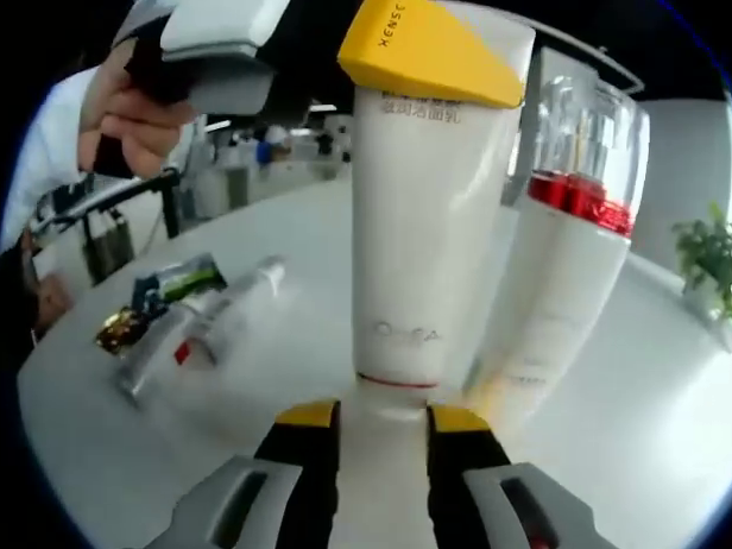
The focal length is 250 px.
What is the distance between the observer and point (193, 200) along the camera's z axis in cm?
256.2

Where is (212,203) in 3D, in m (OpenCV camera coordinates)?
(-1.951, -0.908, 2.670)

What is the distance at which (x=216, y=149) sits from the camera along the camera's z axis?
2.59 meters

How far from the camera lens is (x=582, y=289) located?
2.29 inches

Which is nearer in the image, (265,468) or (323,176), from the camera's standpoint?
(265,468)

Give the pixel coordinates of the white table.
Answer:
[655, 395]

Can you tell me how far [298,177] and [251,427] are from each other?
256.8cm

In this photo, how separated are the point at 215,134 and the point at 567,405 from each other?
370.6 centimetres

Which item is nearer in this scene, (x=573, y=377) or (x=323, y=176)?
(x=573, y=377)

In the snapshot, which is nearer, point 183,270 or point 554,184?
point 554,184

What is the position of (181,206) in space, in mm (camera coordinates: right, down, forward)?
(-2400, -909, 2531)

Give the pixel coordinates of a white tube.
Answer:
(411,252)

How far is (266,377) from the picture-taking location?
13.9 cm

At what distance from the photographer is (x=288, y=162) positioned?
2321 mm

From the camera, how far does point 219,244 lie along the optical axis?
337 mm

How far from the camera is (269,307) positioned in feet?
0.67

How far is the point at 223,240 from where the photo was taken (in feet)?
1.15

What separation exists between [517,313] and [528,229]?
0.03 metres
